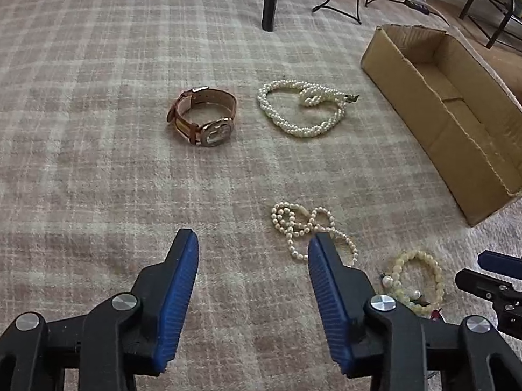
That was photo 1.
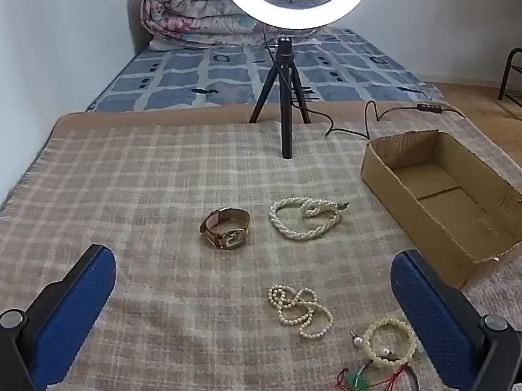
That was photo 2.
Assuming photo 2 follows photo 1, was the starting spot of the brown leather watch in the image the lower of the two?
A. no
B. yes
A
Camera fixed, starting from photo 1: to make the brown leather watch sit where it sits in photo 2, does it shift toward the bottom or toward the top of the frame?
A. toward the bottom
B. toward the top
A
